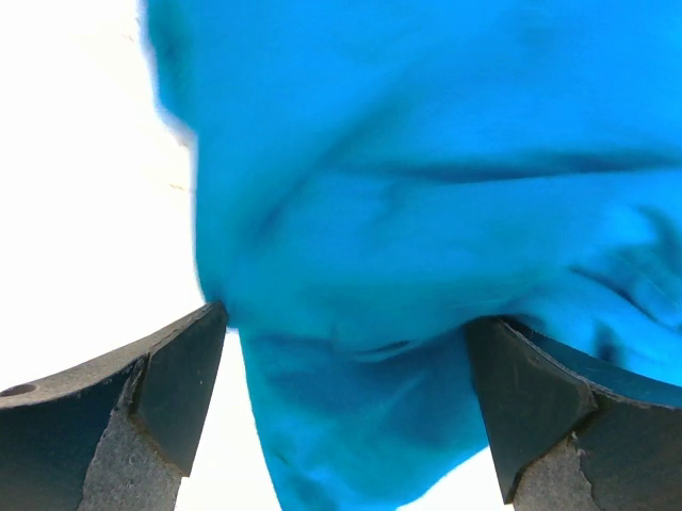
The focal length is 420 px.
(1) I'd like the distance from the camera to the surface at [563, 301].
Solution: 11.5 cm.
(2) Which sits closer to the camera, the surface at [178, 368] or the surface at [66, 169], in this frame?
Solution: The nearer one is the surface at [178, 368].
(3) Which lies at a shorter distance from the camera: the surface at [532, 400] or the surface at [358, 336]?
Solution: Looks like the surface at [532, 400].
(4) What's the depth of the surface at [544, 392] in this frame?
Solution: About 8.8 cm from the camera.
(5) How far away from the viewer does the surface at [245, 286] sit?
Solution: The surface at [245, 286] sits about 13.1 cm away.
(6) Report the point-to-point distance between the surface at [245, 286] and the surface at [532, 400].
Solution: Approximately 8.6 cm.
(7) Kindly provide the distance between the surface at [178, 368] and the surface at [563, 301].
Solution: 10.5 cm
